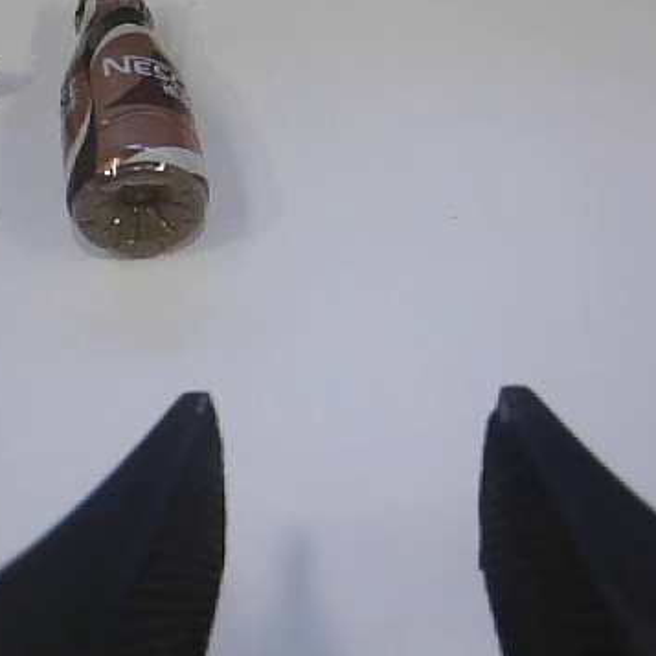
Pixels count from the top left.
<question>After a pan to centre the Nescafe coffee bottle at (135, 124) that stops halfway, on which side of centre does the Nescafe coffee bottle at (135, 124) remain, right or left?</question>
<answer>left</answer>
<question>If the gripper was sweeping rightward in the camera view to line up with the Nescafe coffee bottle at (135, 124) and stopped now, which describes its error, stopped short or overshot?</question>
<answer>overshot</answer>
